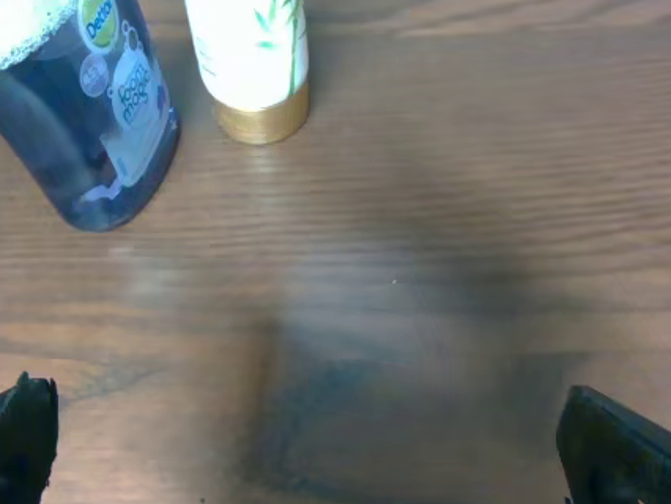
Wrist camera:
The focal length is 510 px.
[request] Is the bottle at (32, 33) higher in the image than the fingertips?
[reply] yes
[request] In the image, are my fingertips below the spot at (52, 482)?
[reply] no
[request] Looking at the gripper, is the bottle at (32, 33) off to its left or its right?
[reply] left
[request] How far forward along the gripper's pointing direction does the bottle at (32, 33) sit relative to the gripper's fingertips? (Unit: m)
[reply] 0.090 m
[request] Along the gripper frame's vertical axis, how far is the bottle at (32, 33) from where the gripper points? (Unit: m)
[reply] up: 0.064 m
